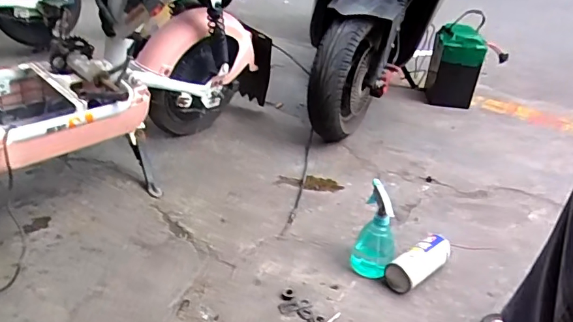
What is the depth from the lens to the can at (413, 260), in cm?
97.7
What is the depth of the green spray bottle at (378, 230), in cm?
97.5
